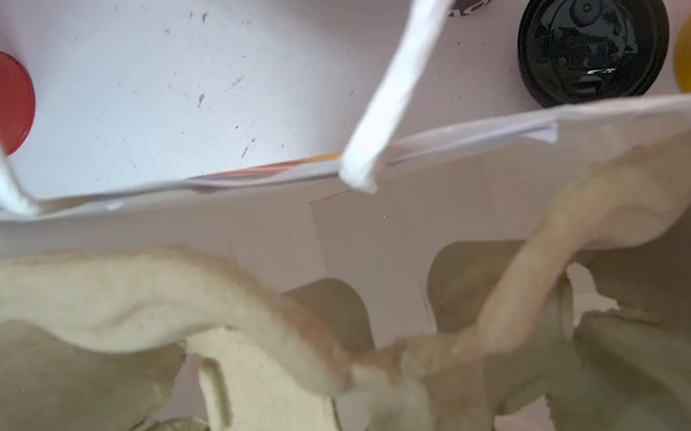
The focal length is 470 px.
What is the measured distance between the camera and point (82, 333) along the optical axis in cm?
10.1

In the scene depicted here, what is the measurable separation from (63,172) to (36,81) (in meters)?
0.081

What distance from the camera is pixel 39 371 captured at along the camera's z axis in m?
0.124

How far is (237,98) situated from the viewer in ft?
1.310

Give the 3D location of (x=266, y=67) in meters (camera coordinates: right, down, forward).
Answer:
(-0.062, -0.114, 0.390)

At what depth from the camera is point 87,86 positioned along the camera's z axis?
444 millimetres

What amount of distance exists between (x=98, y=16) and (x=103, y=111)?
0.078 m

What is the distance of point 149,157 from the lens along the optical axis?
16.82 inches

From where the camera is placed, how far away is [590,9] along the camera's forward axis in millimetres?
280

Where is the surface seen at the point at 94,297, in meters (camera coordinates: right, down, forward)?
(-0.045, 0.013, 0.097)

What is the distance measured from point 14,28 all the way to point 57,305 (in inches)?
18.56

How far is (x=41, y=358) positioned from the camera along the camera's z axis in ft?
0.402

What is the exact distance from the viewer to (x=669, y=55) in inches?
11.40

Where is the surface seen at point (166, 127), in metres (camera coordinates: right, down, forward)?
(-0.145, -0.072, 0.421)

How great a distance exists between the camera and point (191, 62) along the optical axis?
1.349 feet
